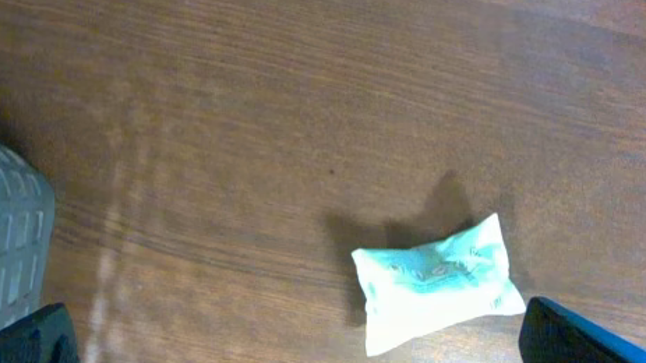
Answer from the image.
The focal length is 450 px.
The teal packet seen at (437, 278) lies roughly 27.4 cm from the fingertips.
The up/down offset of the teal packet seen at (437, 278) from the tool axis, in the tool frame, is 15.6 cm down.
